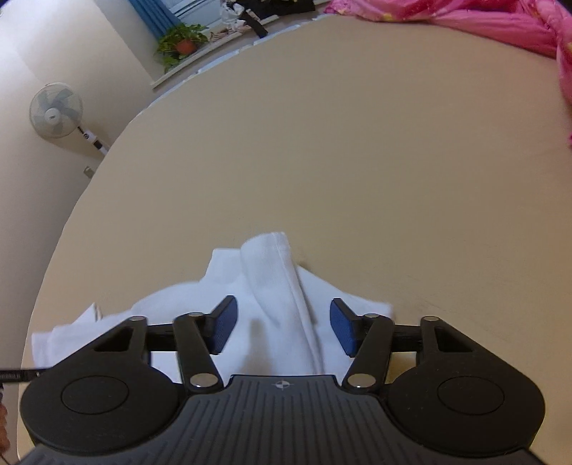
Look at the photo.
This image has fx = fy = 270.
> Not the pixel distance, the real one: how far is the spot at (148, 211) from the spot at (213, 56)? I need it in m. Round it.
Roughly 1.61 meters
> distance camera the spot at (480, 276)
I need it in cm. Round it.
Roughly 15 centimeters
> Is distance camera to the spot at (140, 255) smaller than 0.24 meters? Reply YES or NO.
NO
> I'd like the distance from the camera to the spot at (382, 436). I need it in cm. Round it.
Roughly 4 centimeters
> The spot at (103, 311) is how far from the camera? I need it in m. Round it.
Roughly 0.30 meters
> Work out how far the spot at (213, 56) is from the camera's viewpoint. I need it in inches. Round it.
Roughly 56 inches
